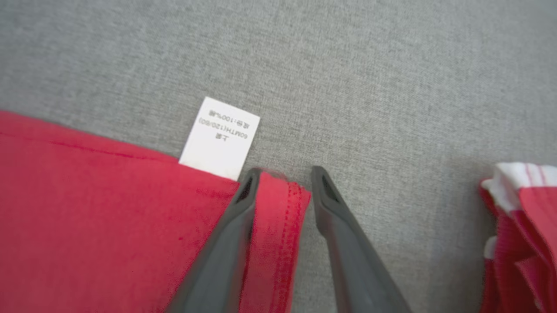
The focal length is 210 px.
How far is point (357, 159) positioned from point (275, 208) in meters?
0.048

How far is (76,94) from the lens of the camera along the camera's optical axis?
8.8cm

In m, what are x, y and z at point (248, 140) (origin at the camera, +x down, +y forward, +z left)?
(-0.006, 0.098, 0.013)

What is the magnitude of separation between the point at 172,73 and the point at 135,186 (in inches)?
2.09

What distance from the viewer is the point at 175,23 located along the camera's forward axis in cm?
10.1

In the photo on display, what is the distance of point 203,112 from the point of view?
96mm

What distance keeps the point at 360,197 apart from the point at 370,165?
0.017 metres

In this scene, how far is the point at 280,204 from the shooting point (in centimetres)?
9.2

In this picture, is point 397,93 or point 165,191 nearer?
point 165,191

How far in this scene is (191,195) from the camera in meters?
0.096

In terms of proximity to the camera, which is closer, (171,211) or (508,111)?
(171,211)

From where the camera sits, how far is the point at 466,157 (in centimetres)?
11.9

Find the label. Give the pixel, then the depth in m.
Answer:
(220, 137), 0.096 m

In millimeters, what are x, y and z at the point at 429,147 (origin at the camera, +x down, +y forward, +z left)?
(-4, 115, -83)

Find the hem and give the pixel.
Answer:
(271,230)

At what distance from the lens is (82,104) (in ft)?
0.290

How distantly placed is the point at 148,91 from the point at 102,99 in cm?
1.9

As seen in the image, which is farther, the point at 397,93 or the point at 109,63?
the point at 397,93

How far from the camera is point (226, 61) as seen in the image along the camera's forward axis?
102mm
